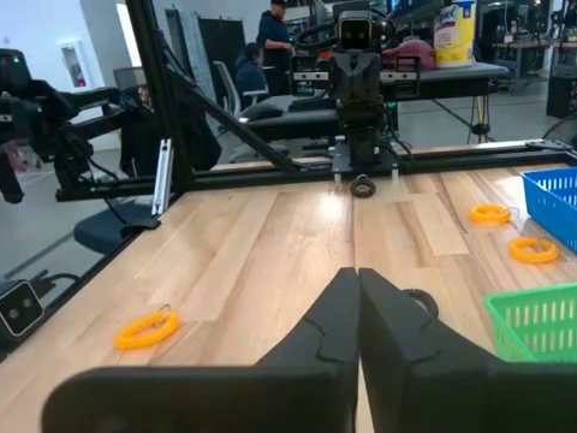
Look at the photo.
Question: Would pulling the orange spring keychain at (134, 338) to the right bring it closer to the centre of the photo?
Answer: yes

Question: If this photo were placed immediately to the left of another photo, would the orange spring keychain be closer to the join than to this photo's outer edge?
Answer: no

